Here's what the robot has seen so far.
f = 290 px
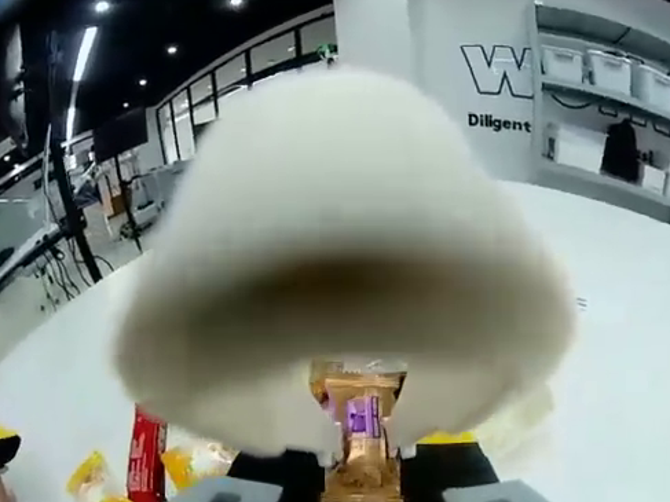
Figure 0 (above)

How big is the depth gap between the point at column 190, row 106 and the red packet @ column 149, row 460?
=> 4.26 meters
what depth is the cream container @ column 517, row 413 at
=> 0.13 meters
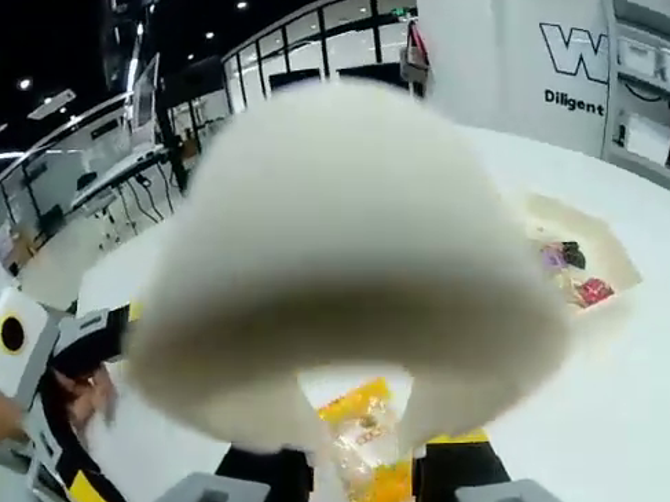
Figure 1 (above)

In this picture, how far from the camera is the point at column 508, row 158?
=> 0.56 meters
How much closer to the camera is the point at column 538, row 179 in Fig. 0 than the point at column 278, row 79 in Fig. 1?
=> 0.87 meters
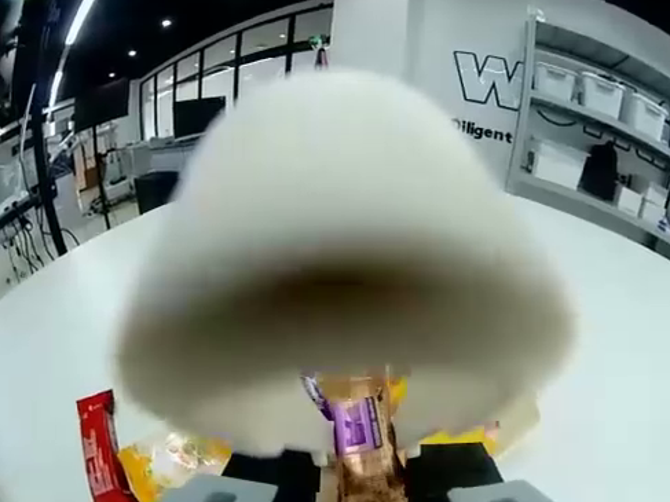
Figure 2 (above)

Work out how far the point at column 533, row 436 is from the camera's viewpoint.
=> 0.13 meters
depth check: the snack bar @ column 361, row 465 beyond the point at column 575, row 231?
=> no
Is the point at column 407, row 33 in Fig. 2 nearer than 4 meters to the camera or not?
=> yes
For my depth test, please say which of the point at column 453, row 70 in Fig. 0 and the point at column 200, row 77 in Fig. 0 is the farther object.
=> the point at column 200, row 77 in Fig. 0
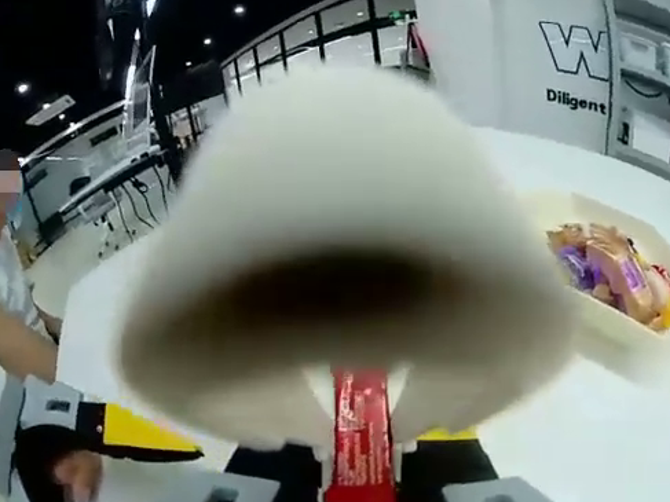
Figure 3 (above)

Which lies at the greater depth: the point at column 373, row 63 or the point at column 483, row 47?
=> the point at column 373, row 63
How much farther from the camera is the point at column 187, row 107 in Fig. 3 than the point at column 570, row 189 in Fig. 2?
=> 0.68 meters
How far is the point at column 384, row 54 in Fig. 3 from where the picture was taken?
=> 2.86 meters
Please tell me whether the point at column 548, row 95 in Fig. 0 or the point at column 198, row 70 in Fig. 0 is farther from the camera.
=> the point at column 198, row 70 in Fig. 0
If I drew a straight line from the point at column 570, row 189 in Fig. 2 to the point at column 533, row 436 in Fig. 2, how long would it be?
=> 1.83 meters
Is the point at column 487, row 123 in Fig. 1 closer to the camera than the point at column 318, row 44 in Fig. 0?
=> yes
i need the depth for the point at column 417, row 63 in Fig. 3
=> 1.99 meters
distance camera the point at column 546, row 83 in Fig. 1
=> 1.57 meters
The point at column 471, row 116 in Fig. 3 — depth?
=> 2.02 meters
